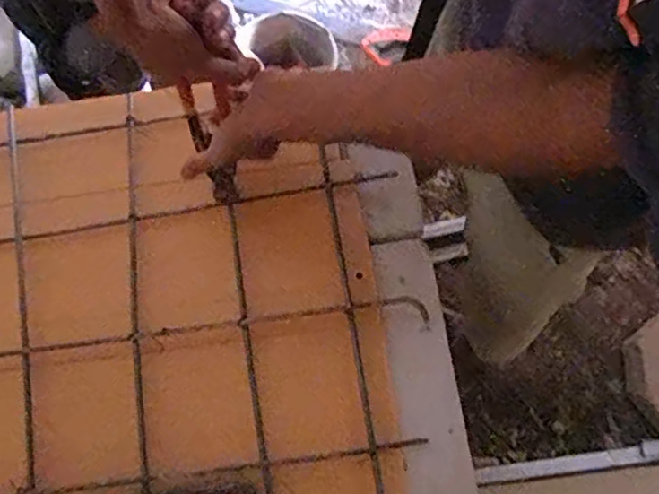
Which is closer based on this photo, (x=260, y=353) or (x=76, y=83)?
(x=260, y=353)

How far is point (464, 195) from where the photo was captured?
67.1cm

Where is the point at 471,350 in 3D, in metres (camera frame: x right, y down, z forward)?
(0.144, 0.106, 0.616)

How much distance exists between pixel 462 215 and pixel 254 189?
229 millimetres

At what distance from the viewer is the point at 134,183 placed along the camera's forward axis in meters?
0.689

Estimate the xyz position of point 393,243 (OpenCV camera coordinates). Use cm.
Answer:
(7.0, -0.3, 67.3)

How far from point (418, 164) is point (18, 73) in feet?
4.601

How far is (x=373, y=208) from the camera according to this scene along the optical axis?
26.83 inches

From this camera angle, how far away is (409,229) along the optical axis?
2.218 ft

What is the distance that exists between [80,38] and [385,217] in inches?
37.47

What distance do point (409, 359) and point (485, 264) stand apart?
0.419ft

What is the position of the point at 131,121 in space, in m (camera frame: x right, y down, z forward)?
(-0.232, -0.145, 0.713)

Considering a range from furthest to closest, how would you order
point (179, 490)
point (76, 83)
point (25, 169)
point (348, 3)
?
point (348, 3) → point (76, 83) → point (25, 169) → point (179, 490)

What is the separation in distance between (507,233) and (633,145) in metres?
0.316

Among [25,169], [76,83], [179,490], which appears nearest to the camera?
[179,490]

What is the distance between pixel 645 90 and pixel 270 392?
0.434 metres

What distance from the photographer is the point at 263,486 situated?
567mm

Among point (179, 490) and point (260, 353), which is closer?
point (179, 490)

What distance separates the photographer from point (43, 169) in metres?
0.703

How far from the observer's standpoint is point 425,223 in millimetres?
674

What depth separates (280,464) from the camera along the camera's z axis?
580mm

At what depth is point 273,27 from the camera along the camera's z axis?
4.972ft
